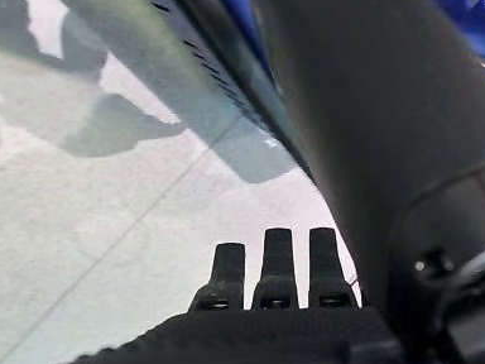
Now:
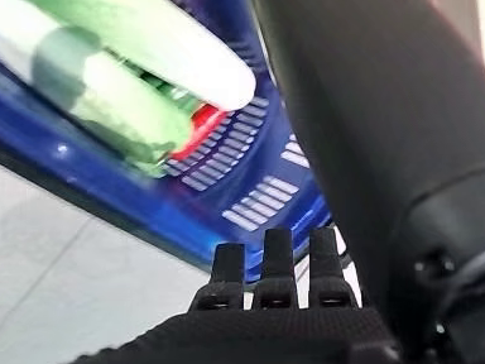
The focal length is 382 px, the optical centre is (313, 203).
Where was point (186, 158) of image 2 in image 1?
hidden
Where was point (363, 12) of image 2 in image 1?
moved
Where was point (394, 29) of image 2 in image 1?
moved
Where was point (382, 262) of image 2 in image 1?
on the gripper
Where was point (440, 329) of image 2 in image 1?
on the gripper
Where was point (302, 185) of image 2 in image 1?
hidden
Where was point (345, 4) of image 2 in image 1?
moved
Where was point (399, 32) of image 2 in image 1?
moved
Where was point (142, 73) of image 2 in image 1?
out of view
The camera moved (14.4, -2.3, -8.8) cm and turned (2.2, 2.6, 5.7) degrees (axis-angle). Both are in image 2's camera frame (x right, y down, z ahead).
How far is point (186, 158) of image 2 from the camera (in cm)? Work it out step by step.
Same point in image 1: hidden, so can't triangulate
Estimated depth ≈ 55.7 cm
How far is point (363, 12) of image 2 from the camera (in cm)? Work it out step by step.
Same point in image 1: it moved, so can't triangulate
Estimated depth ≈ 7.1 cm
